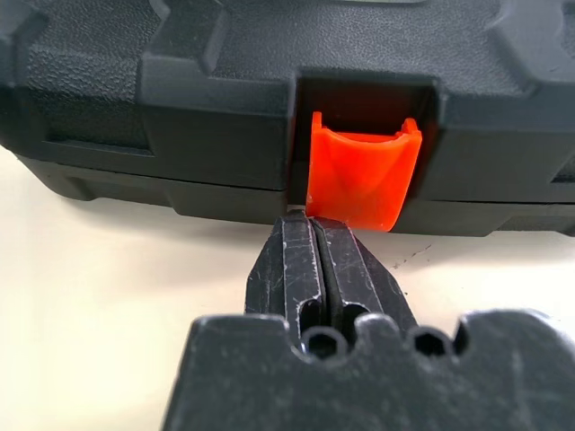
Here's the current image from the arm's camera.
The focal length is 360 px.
Let me check the distance from the latch at (364,171) to the surface at (212,196). 4.8 cm.
How far is the surface at (335,37) from the surface at (126,335)? 10.7 cm.
Give the 3D distance separating the surface at (291,207) and the surface at (437,189). 4.4 cm.
